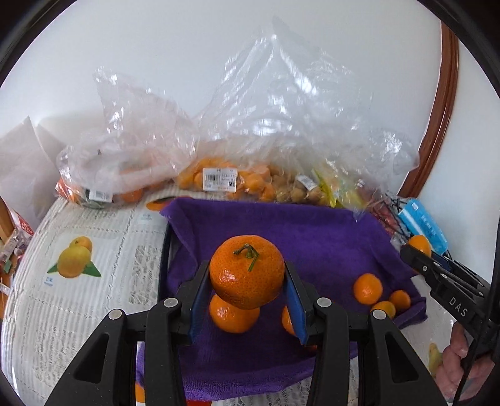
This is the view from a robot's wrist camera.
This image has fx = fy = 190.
If a photographer sorted just the bigger orange @ <247, 265> and the small yellow-green round fruit @ <82, 241> into near and far layers, would the bigger orange @ <247, 265> go in the background or the foreground?
Answer: the foreground
If someone wrongly assumed the small yellow-green round fruit @ <82, 241> and the bigger orange @ <247, 265> were equally far from the camera, would they overestimate or underestimate how big the bigger orange @ <247, 265> is compared with the small yellow-green round fruit @ <82, 241>?
Answer: overestimate
To slide the small yellow-green round fruit @ <82, 241> away from the bigger orange @ <247, 265>, which way should I push it, right or left, from the camera's view?
Answer: left
To make the bigger orange @ <247, 265> bump the small yellow-green round fruit @ <82, 241> by a sideways shove, should the shove go leftward or rightward, as the camera sees it?
Answer: leftward
